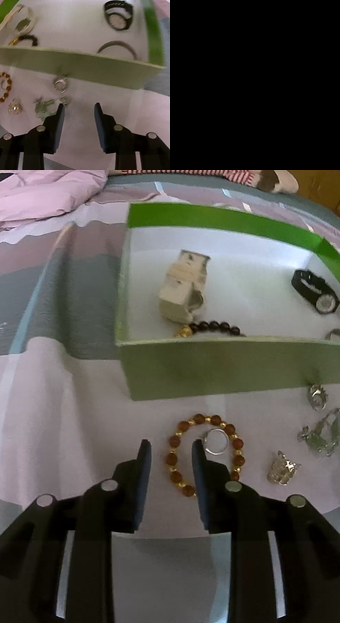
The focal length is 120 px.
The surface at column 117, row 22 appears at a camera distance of 15.5 centimeters.
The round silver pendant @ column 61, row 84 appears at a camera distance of 15.7 centimeters.
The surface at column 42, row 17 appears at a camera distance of 20.1 centimeters.
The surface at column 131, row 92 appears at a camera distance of 14.3 centimeters.
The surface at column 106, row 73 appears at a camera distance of 11.5 centimeters.
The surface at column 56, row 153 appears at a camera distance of 13.1 centimeters.
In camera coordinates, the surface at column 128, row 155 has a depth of 5.4 centimeters.
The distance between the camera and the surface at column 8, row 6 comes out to 16.5 centimeters.
